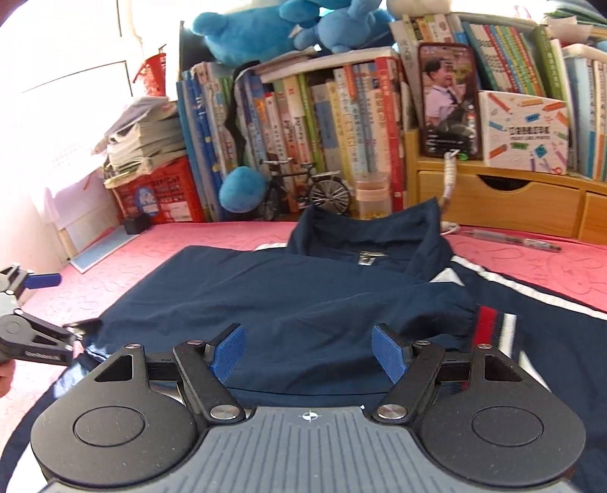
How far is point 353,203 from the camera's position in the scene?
42.6 cm

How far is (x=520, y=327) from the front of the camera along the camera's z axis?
0.568 ft

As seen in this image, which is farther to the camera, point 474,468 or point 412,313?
point 412,313

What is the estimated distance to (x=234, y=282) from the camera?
30.3 cm

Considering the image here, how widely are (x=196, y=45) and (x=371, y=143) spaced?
36.5 cm

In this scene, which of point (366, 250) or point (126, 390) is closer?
point (126, 390)

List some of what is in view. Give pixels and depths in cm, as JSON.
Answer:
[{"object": "jacket", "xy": [303, 295], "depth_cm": 26.2}, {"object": "pen", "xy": [513, 241], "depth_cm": 29.3}]

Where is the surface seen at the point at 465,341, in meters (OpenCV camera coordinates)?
(0.112, 0.057, 0.178)

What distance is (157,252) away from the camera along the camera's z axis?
46.0 centimetres

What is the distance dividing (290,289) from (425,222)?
6.36 inches

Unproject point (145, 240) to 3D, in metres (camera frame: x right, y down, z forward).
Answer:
(-0.349, -0.044, 0.531)

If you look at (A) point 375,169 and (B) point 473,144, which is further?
(A) point 375,169

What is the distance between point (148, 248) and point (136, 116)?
26.8 centimetres

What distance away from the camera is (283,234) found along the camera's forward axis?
42.3 centimetres

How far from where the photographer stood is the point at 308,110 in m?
0.389

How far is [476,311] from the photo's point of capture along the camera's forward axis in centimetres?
18.8

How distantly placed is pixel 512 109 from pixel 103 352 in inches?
20.47

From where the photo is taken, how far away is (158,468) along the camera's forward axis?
0.116 ft
